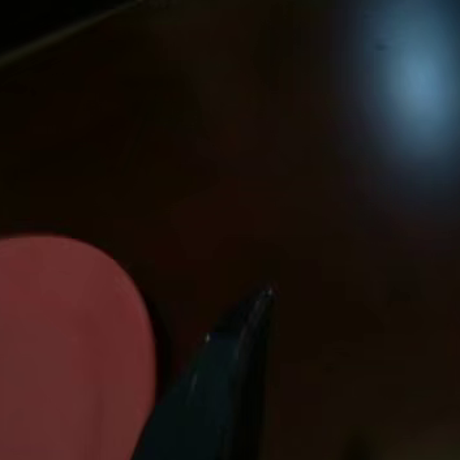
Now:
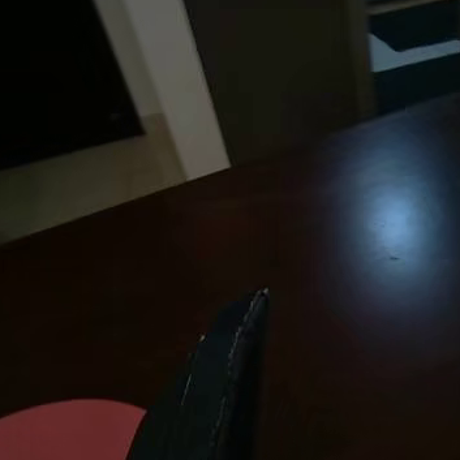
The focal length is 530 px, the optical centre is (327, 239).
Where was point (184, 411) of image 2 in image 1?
on the gripper
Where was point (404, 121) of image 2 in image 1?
out of view
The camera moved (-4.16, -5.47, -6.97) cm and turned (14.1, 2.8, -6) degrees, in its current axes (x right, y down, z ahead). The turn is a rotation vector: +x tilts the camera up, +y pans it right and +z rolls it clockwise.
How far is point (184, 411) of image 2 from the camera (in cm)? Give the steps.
Match in image 1: it moves with the camera, so can't triangulate
Estimated depth ≈ 7.2 cm
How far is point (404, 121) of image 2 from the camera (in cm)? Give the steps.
Match in image 1: out of view, so can't triangulate
Estimated depth ≈ 58.6 cm
